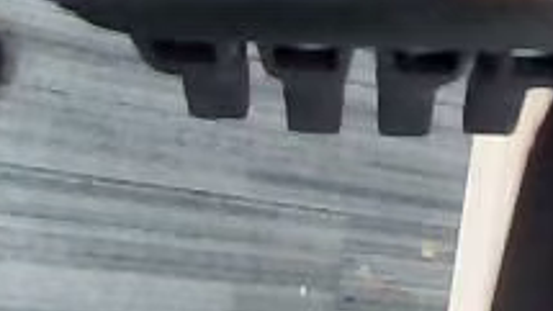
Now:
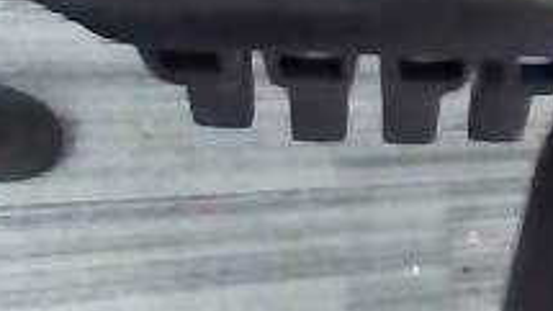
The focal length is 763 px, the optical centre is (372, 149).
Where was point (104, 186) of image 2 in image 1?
[17, 150]
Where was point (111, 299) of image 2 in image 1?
[1, 262]
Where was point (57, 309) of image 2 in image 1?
out of view
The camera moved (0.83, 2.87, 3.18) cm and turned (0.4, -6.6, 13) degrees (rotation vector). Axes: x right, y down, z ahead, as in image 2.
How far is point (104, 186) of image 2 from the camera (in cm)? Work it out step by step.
Same point in image 1: (17, 150)
Lens distortion: small
Corrected for the turn = (17, 150) rotated by (-0.4, 6.6, -13) degrees = (127, 222)
Parallax in y = 222 - 186 = 36 px
Pixels from centre = 222 - 149 = 73 px
Depth = (focal length × move down - pixels from centre × move ahead) / parallax = (763 × 2.87 - 73 × 3.18) / 36 = (2189.81 - 232.14) / 36 = 1957.67 / 36 = 54.4 cm
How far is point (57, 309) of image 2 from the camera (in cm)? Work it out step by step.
Same point in image 1: out of view, so can't triangulate
Depth by eye ≈ 53.2 cm
